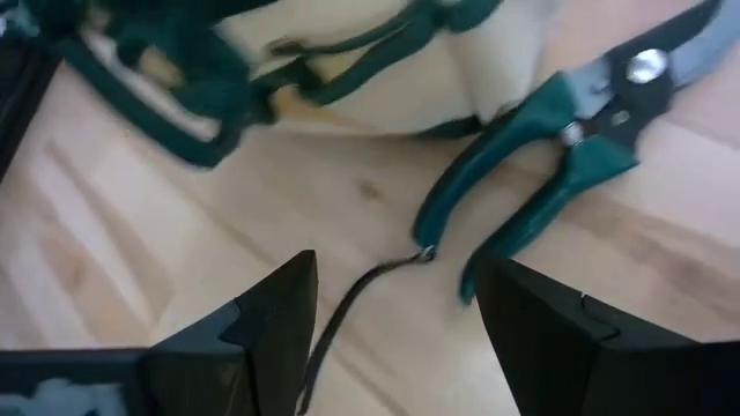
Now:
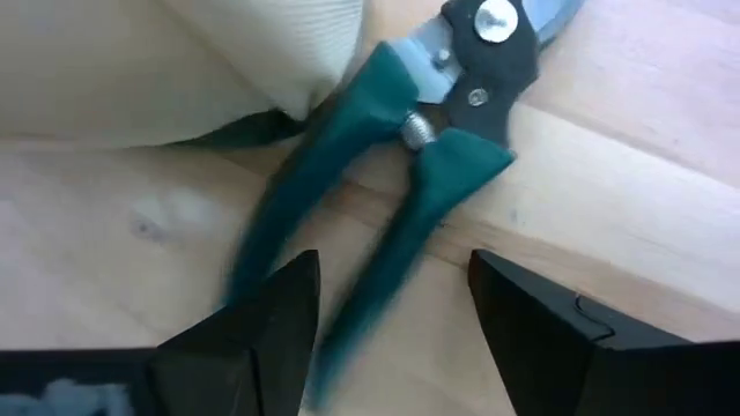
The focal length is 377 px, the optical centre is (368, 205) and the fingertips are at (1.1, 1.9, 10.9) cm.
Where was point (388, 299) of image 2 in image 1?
[526, 244]
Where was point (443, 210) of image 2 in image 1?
[580, 188]
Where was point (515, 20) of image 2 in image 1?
[660, 69]
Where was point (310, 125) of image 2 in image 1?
[489, 127]
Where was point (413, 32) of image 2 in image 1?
[580, 68]
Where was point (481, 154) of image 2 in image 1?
[615, 155]
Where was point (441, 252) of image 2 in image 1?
[578, 219]
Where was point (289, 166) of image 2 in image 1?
[468, 152]
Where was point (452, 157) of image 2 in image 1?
[593, 154]
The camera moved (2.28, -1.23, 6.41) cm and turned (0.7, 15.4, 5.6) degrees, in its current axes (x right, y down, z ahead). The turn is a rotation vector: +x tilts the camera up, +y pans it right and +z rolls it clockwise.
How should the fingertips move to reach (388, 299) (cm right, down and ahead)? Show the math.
Match in image 1: (526, 244)
Lens distortion: small
Without the rotation = (526, 244) rotated by (-0.7, -15.4, -5.6) degrees = (420, 236)
Shift in y = 236 - 299 = -63 px
Pixels from centre = 236 - 205 = 31 px
Depth = (focal length * move down - pixels from centre * move ahead) / shift = (377 * (-1.23) - 31 * 6.41) / (-63) = (-463.71 - 198.71) / (-63) = -662.42 / (-63) = 10.5 cm
Right of the camera = (x - centre x) * depth / focal length = (388 - 368) * 10.5 / 377 = 0.6 cm
Down from the camera = (y - centre y) * depth / focal length = (299 - 205) * 10.5 / 377 = 2.6 cm
From the fingertips = (right, down, depth) - fingertips = (0.6, 2.6, 10.5) - (1.1, 1.9, 10.9) = (-0.5, 0.7, -0.4) cm
Between the fingers? yes
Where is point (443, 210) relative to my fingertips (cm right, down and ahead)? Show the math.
Match in image 1: (580, 188)
Lens distortion: small
Without the rotation = (580, 188) rotated by (-0.7, -15.4, -5.6) degrees = (460, 180)
Shift in y = 180 - 210 = -30 px
Pixels from centre = 180 - 205 = -25 px
Depth = (focal length * move down - pixels from centre * move ahead) / shift = (377 * (-1.23) - (-25) * 6.41) / (-30) = (-463.71 - (-160.25)) / (-30) = -303.46 / (-30) = 10.1 cm
Right of the camera = (x - centre x) * depth / focal length = (443 - 368) * 10.1 / 377 = 2.0 cm
Down from the camera = (y - centre y) * depth / focal length = (210 - 205) * 10.1 / 377 = 0.1 cm
From the fingertips = (right, down, depth) - fingertips = (2.0, 0.1, 10.1) - (1.1, 1.9, 10.9) = (0.9, -1.8, -0.8) cm
Between the fingers? no
